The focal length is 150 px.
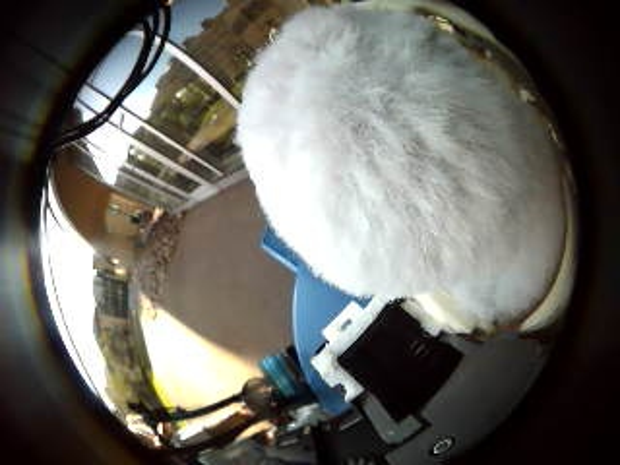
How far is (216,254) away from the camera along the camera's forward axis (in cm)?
185.8

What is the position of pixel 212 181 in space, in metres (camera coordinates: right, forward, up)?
(-1.625, 2.136, 0.813)

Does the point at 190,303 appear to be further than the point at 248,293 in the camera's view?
Yes

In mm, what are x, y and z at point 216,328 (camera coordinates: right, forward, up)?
(-1208, 1480, -1297)

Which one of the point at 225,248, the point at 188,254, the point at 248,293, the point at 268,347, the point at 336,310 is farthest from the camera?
the point at 188,254

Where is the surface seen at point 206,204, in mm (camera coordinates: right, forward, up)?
(-2004, 2506, 489)

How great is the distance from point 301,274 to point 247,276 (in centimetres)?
130.5

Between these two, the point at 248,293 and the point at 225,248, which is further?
the point at 225,248

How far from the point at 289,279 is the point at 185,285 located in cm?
240.6

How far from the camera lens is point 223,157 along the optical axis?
1.894 metres

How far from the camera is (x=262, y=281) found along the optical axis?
1371 mm

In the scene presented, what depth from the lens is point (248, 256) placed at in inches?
60.99

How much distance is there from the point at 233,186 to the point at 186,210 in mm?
2127

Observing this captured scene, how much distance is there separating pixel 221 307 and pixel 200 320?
2.317ft

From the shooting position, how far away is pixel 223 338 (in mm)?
1384

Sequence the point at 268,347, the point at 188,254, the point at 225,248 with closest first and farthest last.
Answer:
the point at 268,347 → the point at 225,248 → the point at 188,254

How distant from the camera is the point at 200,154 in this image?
1669mm

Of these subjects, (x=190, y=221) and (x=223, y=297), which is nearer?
(x=223, y=297)

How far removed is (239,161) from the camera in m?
1.818

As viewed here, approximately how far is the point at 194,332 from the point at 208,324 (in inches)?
23.11

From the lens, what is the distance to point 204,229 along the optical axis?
224.2 cm

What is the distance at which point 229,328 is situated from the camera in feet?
4.559

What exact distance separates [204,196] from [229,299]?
2.136 meters
